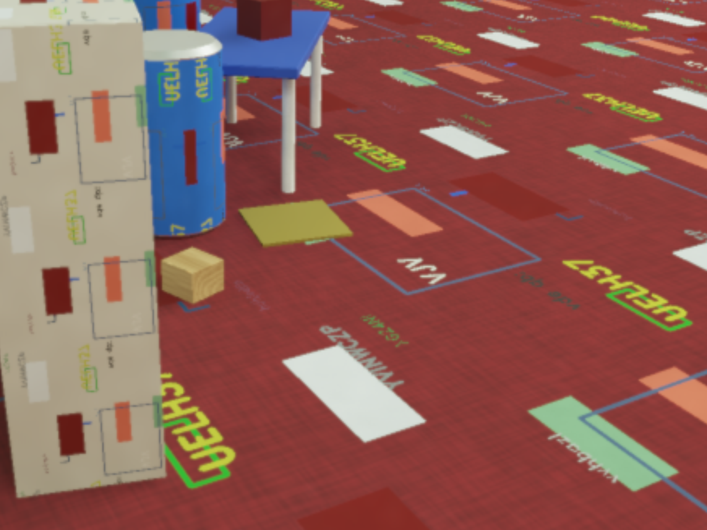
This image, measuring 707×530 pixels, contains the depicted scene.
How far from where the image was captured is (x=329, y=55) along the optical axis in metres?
1.083

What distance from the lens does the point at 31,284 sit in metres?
0.365

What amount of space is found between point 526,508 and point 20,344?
0.209 meters

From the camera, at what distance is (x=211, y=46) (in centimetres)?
59.9

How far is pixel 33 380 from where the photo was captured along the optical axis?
38.2 centimetres

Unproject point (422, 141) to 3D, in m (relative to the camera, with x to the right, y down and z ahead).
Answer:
(0.057, -0.102, 0.825)

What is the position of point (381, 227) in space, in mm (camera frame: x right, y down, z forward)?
(19, -25, 661)

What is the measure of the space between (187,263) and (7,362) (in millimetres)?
190

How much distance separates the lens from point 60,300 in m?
0.371

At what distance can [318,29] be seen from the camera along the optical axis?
0.766 metres

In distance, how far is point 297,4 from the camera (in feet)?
4.404

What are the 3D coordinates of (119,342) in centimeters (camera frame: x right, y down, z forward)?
(-9.0, 3.0, 38.5)

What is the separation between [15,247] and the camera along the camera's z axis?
35.8cm

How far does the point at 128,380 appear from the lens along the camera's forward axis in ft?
1.291
